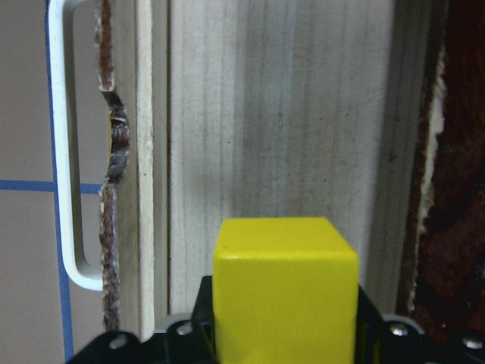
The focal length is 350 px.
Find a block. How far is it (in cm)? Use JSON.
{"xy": [285, 284], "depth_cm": 11.8}
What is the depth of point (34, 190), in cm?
35.3
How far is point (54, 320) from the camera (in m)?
0.382
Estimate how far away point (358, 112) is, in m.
0.223
